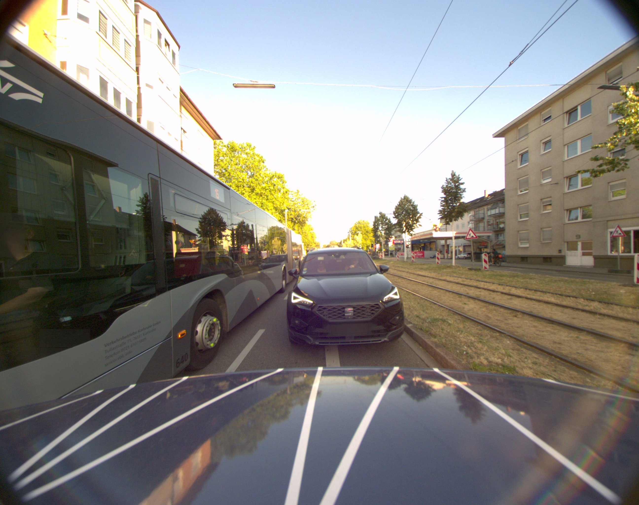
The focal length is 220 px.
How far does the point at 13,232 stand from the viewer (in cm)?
126

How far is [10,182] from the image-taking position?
4.04 feet

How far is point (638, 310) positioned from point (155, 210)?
10.5 m

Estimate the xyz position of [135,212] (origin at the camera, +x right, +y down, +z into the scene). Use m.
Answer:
(-1.68, -0.39, 2.05)

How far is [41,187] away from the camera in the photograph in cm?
135

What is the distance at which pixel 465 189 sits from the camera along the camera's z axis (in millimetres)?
16542

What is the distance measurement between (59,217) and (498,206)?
56.1 meters

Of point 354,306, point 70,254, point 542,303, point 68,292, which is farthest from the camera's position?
point 542,303

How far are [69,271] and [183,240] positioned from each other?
5438 millimetres

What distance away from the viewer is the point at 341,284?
4047 mm

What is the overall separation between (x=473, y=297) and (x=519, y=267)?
58.0 ft

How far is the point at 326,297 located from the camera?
11.1ft

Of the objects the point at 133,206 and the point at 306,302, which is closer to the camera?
the point at 133,206

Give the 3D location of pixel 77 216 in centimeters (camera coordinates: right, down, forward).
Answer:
(-169, -27, 156)

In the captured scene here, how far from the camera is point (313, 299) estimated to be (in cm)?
335

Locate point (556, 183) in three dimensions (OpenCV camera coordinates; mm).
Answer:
(20448, -6214, 19483)

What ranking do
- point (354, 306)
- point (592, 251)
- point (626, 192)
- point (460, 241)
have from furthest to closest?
1. point (460, 241)
2. point (592, 251)
3. point (626, 192)
4. point (354, 306)

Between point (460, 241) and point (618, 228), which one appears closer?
point (618, 228)

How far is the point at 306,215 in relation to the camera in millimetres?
49520

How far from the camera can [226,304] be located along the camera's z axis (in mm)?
3722

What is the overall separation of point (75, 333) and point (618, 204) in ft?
86.9

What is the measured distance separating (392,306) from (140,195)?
3.18 meters

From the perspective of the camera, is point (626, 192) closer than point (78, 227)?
No
